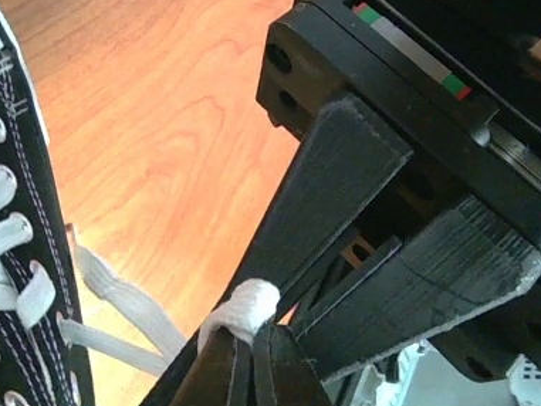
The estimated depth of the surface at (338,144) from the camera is 105 millimeters.
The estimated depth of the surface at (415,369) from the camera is 500 millimeters.
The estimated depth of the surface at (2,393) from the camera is 152 millimeters.
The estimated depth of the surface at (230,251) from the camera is 313 millimeters.
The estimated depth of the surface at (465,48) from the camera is 87 millimeters.
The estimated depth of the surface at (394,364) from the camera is 438 millimeters.
